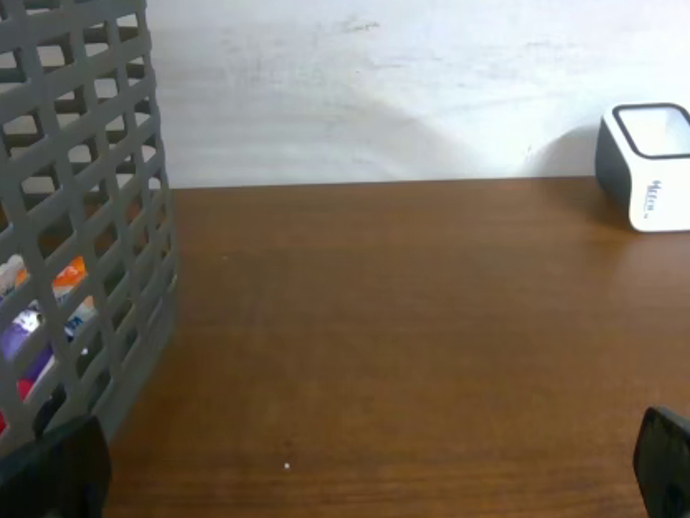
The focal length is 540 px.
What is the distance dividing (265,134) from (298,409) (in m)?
0.371

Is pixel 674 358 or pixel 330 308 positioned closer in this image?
pixel 674 358

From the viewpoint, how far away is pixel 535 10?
519 millimetres

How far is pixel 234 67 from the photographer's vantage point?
0.577 m

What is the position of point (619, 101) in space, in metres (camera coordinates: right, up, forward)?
(0.295, 0.169, 0.556)

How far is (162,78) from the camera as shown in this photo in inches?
23.25

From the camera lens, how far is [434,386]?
33.9cm

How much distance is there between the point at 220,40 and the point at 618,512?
0.537 metres

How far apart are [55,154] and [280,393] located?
19.0 centimetres

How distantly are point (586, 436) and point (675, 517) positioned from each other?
23.7 centimetres

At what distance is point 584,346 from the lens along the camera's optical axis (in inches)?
14.05

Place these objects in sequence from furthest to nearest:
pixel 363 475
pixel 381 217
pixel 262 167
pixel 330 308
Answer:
1. pixel 262 167
2. pixel 381 217
3. pixel 330 308
4. pixel 363 475

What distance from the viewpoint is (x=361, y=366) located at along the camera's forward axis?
0.359 m

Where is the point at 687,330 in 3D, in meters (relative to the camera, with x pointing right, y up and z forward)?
(0.241, -0.050, 0.363)

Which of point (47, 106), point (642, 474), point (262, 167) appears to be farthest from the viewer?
point (262, 167)

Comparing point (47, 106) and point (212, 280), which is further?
point (212, 280)

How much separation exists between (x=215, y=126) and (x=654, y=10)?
47.4 centimetres

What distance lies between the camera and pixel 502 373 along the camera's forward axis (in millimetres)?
344

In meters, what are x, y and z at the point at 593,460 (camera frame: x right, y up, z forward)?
(0.133, -0.108, 0.281)

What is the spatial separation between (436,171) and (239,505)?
43.9 cm

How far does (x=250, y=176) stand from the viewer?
64.4cm

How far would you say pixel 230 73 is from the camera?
1.908ft

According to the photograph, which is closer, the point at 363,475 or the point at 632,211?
the point at 363,475
